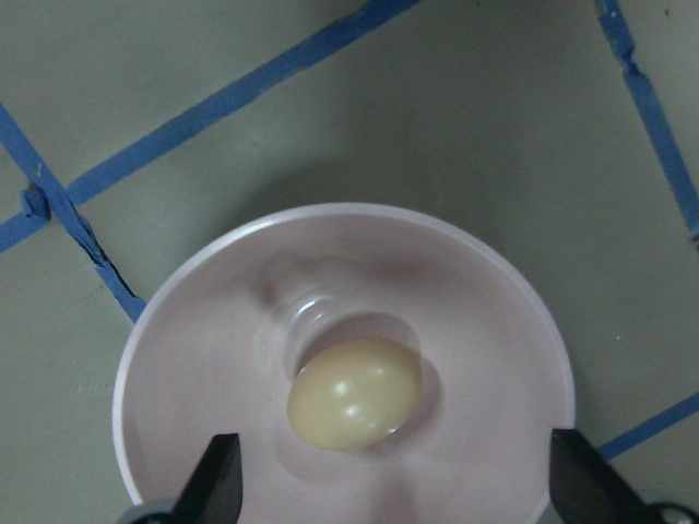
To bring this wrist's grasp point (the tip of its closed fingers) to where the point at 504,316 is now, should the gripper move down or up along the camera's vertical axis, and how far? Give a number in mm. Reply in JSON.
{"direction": "up", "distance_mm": 39}

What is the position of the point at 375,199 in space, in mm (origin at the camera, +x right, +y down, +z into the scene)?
(10, -28, 220)

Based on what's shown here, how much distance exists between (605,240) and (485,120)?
0.079 meters

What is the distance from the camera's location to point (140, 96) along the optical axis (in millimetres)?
205

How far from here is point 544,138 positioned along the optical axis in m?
0.219

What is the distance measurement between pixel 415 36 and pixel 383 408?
0.151m

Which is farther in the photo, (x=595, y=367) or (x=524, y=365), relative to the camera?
(x=595, y=367)

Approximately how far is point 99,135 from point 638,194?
9.21 inches

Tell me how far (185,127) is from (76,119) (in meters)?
0.043

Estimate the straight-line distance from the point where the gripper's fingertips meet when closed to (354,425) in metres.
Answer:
0.042

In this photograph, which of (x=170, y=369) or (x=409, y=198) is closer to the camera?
(x=170, y=369)

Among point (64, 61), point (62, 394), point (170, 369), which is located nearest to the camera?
point (170, 369)

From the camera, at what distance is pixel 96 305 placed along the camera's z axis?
0.729ft

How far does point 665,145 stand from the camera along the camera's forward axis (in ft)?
0.734

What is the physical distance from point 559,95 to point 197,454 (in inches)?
8.19

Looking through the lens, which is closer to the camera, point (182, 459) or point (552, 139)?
point (182, 459)

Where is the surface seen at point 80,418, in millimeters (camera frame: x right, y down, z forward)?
(-125, 71, 233)

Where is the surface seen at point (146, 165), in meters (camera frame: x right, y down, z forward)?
(-0.086, -0.041, 0.211)

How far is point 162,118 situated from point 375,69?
0.294 ft

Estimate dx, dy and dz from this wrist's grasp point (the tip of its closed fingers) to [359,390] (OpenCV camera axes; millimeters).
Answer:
(-10, -8, 39)

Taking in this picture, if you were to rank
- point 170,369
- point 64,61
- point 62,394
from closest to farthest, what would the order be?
point 170,369 < point 64,61 < point 62,394

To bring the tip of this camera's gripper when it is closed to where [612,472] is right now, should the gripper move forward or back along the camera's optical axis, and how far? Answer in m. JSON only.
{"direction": "back", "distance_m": 0.039}

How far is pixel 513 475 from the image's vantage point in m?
0.187

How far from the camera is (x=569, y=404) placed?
16.7 cm

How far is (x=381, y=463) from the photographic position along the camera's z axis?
9.05 inches

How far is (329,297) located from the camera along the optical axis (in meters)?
0.222

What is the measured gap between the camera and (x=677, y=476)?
10.31 inches
